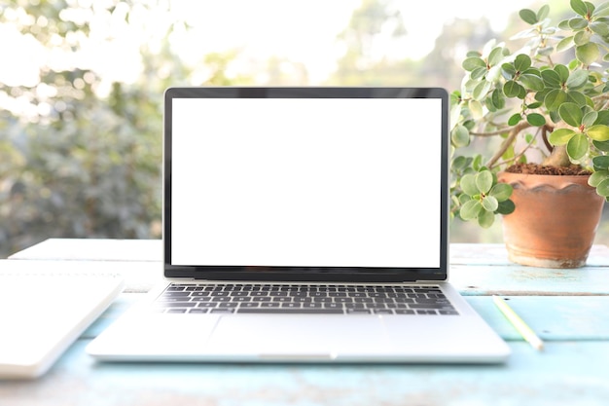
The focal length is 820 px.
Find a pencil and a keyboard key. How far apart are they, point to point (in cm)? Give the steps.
Pencil: pixel (519, 323), depth ≈ 73.8 cm
Keyboard key: pixel (292, 311), depth ≈ 75.4 cm
Difference in the image plane ≈ 20.5 cm
Depth difference = 75.4 - 73.8 = 1.6 cm
Distance = √(difference in the image plane² + depth difference²) = √(20.5² + 1.6²) = 20.6 cm
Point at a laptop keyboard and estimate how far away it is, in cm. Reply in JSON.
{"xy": [303, 298], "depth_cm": 79.2}
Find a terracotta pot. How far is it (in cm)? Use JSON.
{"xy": [551, 220], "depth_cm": 93.2}
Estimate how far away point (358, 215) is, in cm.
85.4
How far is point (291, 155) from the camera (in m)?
0.863
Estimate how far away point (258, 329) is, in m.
0.709
